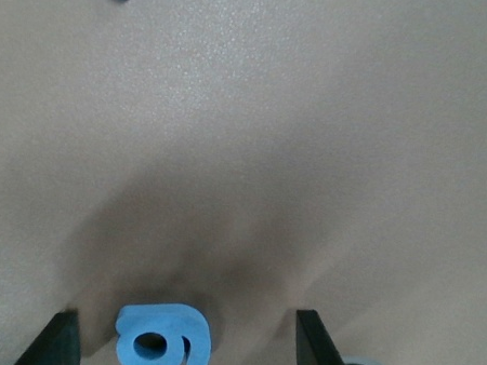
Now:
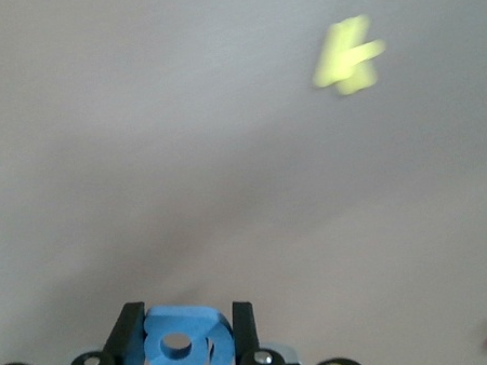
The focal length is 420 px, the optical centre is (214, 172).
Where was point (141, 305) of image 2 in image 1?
on the gripper
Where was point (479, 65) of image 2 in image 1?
[135, 163]
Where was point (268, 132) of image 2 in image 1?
out of view
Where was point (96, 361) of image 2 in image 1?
on the gripper
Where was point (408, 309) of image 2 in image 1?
out of view
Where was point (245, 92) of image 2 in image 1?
out of view
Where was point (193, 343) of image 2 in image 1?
moved
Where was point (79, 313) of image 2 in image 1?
out of view
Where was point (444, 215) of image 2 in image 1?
out of view
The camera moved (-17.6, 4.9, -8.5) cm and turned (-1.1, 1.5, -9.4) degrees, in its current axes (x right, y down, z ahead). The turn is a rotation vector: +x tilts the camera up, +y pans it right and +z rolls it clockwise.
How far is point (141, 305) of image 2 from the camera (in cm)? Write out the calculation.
Same point in image 1: it moves with the camera, so can't triangulate
Depth ~ 15.4 cm
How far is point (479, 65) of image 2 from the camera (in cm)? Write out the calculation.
Same point in image 1: (135, 163)
Lens distortion: small
With the camera's turn undone = (135, 163) rotated by (1.1, -1.5, 9.4) degrees = (127, 141)
Parallax in x = 127 - 479 = -352 px
Pixels from centre = 127 - 214 = -87 px
Depth = (focal length * move right - pixels from centre * move ahead) / parallax = (420 * (-17.6) - (-87) * (-8.5)) / (-352) = (-7392 - 739.5) / (-352) = -8131.5 / (-352) = 23.1 cm
